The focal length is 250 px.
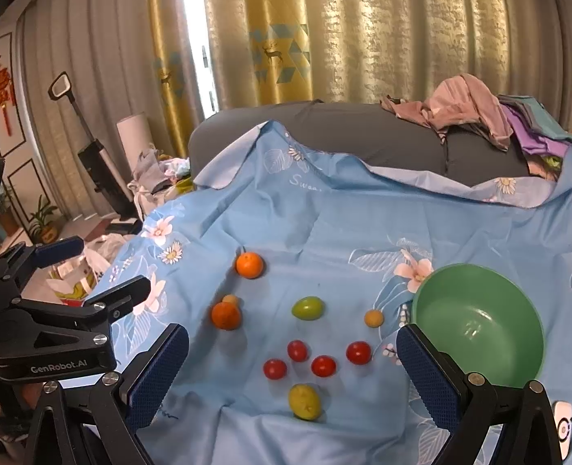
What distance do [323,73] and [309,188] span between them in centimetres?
60.5

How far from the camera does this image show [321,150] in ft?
2.01

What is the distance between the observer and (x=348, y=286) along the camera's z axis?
384 millimetres

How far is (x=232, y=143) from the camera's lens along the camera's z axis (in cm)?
66.5

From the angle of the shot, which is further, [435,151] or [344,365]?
[435,151]

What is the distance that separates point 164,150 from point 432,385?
147.1 cm

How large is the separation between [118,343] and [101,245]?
1.758 feet

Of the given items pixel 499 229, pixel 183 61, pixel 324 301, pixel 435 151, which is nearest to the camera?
pixel 324 301

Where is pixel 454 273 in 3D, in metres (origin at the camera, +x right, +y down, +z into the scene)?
(0.234, 0.052, 0.288)

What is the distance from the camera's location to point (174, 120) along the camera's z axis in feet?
3.58

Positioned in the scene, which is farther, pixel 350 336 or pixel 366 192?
pixel 366 192

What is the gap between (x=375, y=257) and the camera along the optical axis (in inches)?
15.38

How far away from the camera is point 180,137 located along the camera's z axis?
1.15 meters

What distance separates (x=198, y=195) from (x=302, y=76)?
69.5cm

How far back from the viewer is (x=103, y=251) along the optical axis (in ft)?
2.16

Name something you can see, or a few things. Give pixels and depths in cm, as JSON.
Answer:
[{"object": "green bowl", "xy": [437, 295], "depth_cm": 29.9}]

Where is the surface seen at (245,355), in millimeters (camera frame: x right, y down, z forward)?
(-56, 166, 308)

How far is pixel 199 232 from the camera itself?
1.747 feet
